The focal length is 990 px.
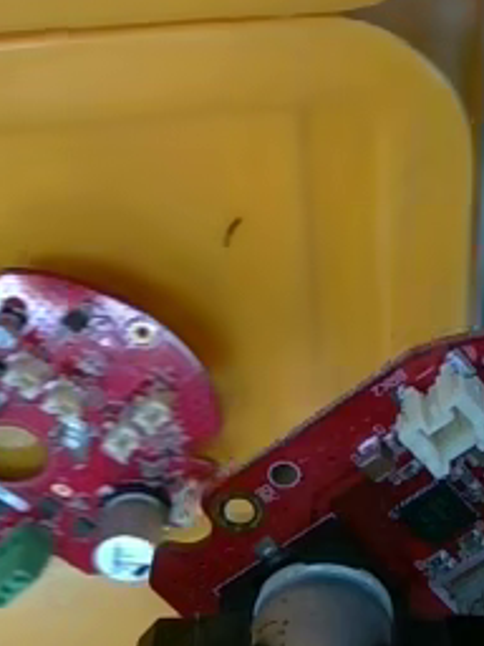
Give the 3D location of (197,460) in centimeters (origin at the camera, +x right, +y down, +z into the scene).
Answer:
(-1.1, 3.3, 25.5)

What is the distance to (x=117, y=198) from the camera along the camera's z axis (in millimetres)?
230

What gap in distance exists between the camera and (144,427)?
0.245 metres

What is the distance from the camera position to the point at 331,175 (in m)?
0.229

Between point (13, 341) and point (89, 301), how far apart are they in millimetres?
20

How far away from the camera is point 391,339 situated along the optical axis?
179 mm

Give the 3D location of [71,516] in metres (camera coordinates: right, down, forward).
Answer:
(-0.042, 0.048, 0.264)

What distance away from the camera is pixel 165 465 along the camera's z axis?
0.254 meters

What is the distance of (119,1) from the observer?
0.481ft

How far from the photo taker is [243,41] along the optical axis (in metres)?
0.150

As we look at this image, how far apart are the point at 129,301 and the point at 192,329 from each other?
0.057ft

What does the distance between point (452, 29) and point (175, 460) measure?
12.4 cm

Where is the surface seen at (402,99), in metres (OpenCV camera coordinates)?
(0.026, -0.036, 0.157)

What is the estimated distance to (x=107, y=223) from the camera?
0.764ft

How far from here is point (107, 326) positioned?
9.09 inches

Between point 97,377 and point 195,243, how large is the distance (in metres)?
0.038

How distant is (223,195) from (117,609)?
126 mm
